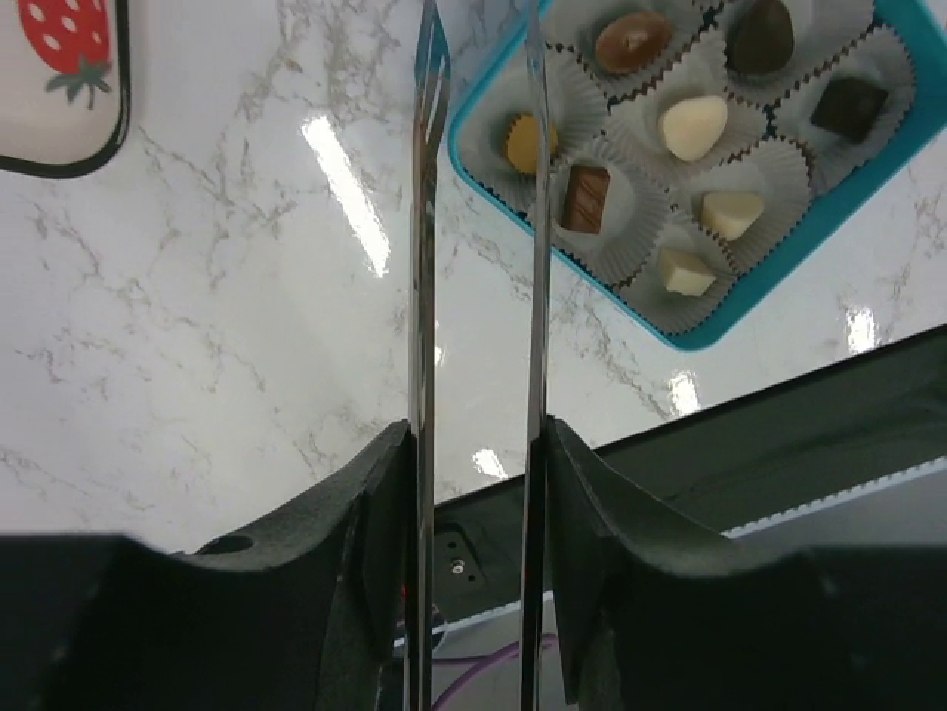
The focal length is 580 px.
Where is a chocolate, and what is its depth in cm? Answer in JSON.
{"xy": [694, 125], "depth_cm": 29.9}
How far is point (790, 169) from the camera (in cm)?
31.0
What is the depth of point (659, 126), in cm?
30.2
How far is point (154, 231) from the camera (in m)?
0.322
